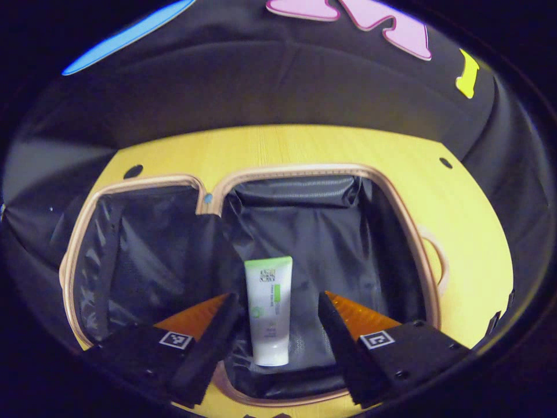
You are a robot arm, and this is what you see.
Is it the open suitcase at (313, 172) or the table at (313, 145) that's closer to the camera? open suitcase
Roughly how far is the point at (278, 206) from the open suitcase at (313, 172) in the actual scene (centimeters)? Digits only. 7.2
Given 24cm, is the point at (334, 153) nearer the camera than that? No
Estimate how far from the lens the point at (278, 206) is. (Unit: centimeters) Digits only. 26.3
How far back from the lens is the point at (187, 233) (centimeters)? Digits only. 18.5
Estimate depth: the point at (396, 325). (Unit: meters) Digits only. 0.062
